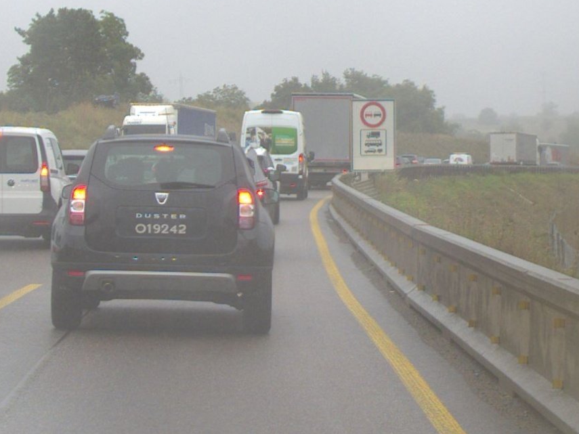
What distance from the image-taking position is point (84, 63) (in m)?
18.0

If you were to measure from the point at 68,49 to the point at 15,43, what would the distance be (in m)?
0.42

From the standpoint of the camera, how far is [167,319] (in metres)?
18.0

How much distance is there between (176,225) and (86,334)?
1.14 m

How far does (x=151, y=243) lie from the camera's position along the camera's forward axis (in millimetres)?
18101

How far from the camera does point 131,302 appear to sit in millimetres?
18157

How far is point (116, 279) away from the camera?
18106 mm

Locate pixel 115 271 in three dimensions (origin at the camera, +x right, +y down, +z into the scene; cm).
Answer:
(-136, 42, 1809)

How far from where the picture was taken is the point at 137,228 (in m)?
18.1

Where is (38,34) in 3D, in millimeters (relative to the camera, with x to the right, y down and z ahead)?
(-1960, -1422, 18064)

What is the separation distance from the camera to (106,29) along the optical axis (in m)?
18.1

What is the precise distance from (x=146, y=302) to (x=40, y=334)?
868 millimetres

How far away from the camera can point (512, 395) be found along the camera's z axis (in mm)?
14652

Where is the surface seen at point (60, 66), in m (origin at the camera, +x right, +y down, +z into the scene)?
(-1.78, -1.16, 17.96)

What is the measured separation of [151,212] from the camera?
18088 mm

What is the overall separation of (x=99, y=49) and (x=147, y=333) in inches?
88.3
